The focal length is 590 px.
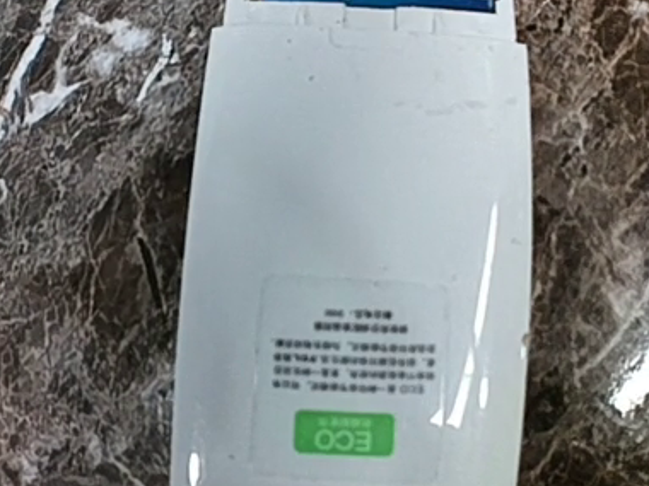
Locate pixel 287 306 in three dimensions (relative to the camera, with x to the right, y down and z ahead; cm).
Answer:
(-0.5, 0.9, 8.3)

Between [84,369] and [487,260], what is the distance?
0.101 m

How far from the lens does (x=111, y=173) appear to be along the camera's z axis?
0.448 ft

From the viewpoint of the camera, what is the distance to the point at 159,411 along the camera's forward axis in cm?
12.8

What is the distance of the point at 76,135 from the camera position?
0.141 metres

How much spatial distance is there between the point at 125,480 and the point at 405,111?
4.19 inches

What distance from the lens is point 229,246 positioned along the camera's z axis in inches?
3.35

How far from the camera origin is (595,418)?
10.5cm

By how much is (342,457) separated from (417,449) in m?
0.011

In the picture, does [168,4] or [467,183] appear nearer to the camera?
[467,183]

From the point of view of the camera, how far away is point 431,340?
0.266 ft

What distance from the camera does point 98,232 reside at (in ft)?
0.445

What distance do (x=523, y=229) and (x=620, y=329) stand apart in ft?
0.138

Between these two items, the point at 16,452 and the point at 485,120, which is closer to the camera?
the point at 485,120

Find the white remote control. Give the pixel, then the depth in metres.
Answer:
(349, 309), 0.082 metres

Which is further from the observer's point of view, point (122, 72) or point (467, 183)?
point (122, 72)

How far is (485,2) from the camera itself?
9.0 centimetres

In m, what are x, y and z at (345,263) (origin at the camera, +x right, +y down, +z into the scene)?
(0.003, 0.003, 0.083)
